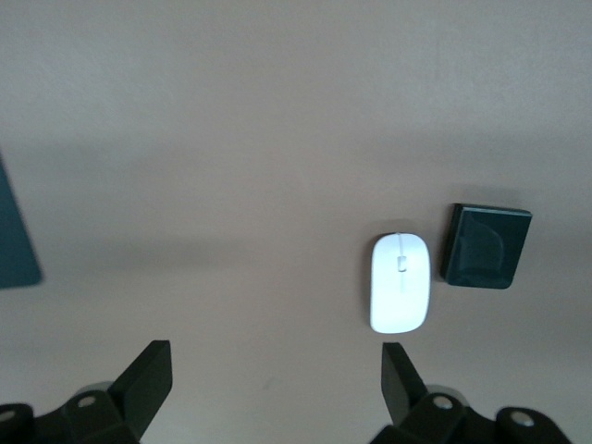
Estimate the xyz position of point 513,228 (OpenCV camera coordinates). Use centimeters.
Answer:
(21.2, 0.3, 35.1)

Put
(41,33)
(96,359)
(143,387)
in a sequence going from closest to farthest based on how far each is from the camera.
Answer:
1. (143,387)
2. (41,33)
3. (96,359)

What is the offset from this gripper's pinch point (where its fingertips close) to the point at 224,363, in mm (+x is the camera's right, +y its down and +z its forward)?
(-74, 93, 237)

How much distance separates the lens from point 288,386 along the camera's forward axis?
0.41 meters

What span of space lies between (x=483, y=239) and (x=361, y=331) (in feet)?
0.52

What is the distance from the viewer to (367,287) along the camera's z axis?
1.246 ft

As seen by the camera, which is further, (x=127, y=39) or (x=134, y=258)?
(x=134, y=258)

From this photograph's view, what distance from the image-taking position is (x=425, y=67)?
0.32 meters

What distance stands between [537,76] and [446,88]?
0.08 m

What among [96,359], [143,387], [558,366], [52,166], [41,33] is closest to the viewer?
[143,387]

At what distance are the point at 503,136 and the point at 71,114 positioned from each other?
39.8cm

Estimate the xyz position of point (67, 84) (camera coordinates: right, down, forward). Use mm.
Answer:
(-202, -123, 310)

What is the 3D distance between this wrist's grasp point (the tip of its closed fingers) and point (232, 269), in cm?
21.2

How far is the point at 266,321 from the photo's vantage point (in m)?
0.39

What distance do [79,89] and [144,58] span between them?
0.07 metres

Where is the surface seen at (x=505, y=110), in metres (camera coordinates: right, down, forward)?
(0.192, -0.107, 0.330)

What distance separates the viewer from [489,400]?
0.43m

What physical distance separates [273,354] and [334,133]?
0.25 meters

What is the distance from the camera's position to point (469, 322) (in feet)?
1.30

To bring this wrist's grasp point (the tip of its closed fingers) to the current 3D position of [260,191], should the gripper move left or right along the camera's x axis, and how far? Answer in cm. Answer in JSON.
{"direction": "left", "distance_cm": 2.7}

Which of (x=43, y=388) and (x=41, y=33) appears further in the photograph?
(x=43, y=388)

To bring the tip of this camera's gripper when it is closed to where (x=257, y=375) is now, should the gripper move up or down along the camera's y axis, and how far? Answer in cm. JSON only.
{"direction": "down", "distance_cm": 10.8}

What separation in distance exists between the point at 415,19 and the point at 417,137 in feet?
0.33

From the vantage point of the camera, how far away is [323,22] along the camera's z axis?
0.30 metres

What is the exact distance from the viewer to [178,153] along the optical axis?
33.1cm

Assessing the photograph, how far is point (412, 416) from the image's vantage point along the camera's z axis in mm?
99

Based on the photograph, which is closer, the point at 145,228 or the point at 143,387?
the point at 143,387
